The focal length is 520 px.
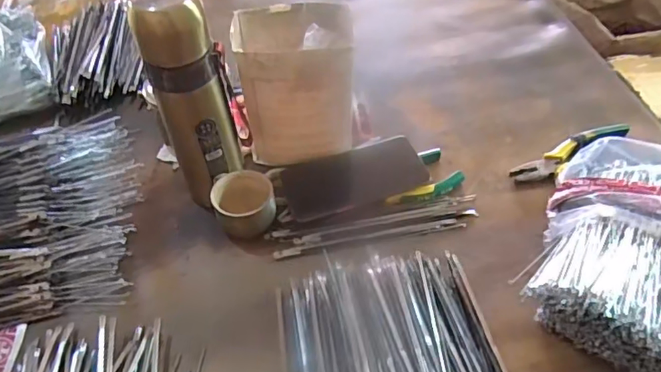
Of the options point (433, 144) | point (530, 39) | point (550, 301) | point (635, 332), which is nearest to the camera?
point (635, 332)

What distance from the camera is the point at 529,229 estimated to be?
0.54 m

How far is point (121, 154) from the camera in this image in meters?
0.61

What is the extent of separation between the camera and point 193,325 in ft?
1.60

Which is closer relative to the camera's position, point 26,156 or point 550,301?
point 550,301

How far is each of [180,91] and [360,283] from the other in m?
0.24

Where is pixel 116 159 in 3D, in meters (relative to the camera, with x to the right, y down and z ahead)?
(-0.253, -0.031, 0.605)

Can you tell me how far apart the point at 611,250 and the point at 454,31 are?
44.9 centimetres

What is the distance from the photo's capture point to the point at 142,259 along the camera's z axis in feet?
1.76

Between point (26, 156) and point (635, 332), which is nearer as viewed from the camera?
point (635, 332)

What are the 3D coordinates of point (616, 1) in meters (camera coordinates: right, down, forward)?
(0.705, -0.454, 1.313)

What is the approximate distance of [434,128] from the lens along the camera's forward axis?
62.8cm

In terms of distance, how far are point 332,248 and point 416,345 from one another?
13.8cm

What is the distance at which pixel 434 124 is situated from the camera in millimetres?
631

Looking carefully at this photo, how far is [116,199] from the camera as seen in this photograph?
1.885 ft

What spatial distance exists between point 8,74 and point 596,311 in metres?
0.73

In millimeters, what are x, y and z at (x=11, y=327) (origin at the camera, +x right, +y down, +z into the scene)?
(-309, 137, 489)

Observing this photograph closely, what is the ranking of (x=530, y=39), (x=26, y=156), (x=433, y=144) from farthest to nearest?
1. (x=530, y=39)
2. (x=433, y=144)
3. (x=26, y=156)

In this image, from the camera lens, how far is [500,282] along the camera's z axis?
492 millimetres

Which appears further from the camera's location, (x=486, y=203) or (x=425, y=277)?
(x=486, y=203)

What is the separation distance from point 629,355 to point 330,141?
13.45 inches

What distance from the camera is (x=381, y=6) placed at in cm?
83.1

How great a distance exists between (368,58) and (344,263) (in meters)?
0.36
